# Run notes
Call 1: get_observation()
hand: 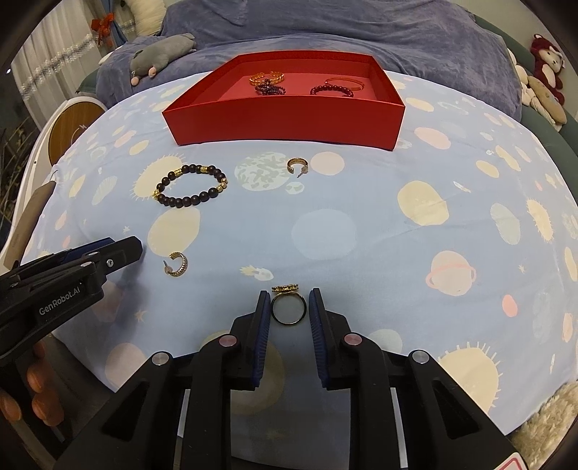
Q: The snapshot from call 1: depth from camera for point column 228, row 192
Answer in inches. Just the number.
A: 6.9
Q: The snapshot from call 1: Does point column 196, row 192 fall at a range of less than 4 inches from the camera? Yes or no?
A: No
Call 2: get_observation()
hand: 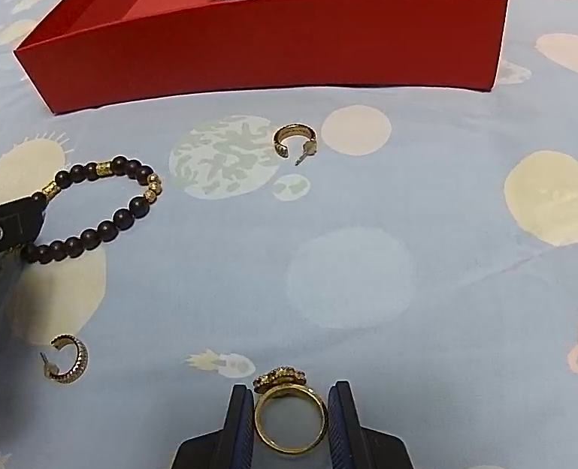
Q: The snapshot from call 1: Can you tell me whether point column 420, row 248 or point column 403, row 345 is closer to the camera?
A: point column 403, row 345
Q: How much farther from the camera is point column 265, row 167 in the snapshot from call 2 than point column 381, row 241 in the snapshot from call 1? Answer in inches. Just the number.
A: 1.8
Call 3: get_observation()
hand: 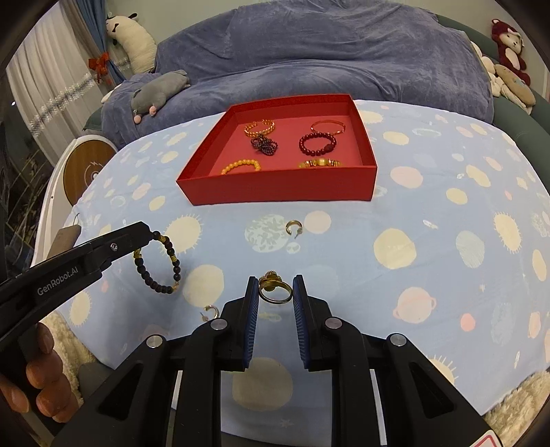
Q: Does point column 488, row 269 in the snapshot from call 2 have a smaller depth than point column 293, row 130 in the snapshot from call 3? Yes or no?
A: Yes
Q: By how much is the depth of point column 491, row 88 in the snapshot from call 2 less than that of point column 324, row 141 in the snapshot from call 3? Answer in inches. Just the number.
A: 4.8
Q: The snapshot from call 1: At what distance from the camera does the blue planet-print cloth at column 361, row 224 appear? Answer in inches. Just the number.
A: 5.9
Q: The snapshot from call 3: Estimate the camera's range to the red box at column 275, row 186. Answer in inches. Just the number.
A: 9.3
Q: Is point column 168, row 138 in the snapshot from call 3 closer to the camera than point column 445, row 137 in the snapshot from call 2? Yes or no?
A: No
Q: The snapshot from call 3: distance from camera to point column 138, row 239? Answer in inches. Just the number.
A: 5.2
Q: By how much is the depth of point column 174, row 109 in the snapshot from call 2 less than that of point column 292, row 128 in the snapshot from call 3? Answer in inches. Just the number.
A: 5.5
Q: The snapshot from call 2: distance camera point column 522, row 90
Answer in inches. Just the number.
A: 7.7
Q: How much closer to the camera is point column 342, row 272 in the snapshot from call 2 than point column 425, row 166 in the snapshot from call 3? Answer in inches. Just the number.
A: 3.7
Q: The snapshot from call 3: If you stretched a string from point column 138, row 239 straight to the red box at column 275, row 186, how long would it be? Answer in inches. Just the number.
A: 6.1
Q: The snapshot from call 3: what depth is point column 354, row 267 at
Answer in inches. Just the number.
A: 7.5
